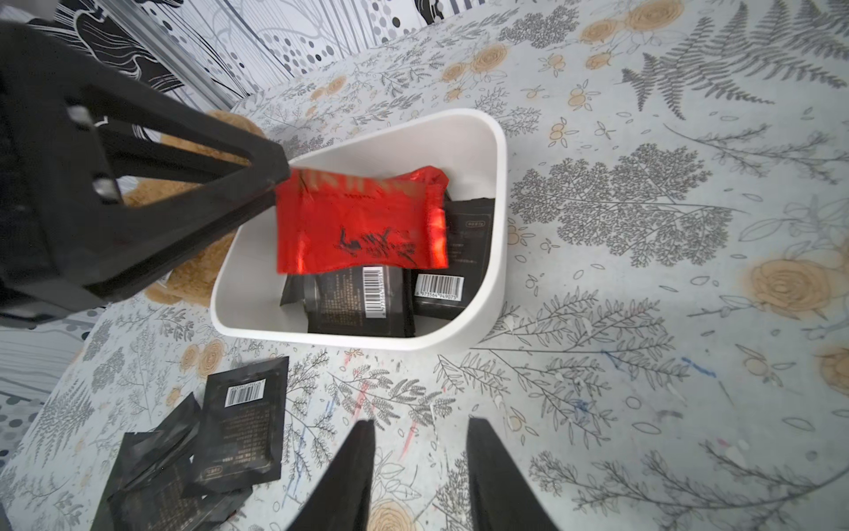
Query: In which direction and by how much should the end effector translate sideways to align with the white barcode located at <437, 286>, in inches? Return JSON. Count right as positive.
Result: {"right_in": 0.4}
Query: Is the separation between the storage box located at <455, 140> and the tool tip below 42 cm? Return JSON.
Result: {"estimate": true}
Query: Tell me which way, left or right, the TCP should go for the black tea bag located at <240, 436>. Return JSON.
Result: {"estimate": "left"}
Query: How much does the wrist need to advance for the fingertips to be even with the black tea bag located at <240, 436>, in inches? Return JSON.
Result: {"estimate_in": 3.8}
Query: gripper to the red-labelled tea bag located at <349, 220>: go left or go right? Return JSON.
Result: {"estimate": "left"}
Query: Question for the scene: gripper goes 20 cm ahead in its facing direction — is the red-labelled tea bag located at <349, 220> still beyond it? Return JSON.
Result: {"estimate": false}
